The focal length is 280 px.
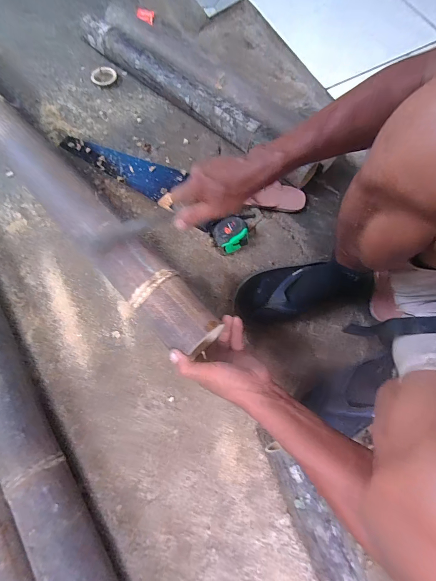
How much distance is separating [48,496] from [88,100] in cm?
89.0

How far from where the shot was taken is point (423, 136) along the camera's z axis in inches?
6.71

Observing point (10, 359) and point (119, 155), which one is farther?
point (119, 155)

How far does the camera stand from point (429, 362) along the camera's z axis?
282 millimetres

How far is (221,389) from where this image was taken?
1.151 feet

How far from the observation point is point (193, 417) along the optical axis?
1.776 feet

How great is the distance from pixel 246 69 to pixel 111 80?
37.4 cm

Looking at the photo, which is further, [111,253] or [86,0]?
[86,0]

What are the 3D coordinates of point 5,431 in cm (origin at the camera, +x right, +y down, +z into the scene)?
(-33.1, 21.9, 43.6)

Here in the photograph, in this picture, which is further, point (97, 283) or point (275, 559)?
point (97, 283)

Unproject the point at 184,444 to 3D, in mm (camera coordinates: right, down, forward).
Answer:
(-62, 289, 524)

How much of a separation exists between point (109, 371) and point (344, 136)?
55.2 cm

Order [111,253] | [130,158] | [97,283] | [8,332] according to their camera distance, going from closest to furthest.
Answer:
1. [111,253]
2. [8,332]
3. [97,283]
4. [130,158]

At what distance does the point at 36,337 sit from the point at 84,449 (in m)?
0.243

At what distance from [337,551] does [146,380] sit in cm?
40.9

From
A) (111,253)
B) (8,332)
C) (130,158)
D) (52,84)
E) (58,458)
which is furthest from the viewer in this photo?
(52,84)

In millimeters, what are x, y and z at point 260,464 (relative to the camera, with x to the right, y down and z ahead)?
(79, 323, 518)

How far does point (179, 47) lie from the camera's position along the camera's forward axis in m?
0.754

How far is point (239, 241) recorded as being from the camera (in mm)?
612

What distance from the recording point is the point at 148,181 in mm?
675

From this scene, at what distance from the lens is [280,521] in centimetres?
49.3

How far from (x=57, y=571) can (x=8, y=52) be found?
118.5 cm

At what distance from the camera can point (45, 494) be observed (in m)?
0.420
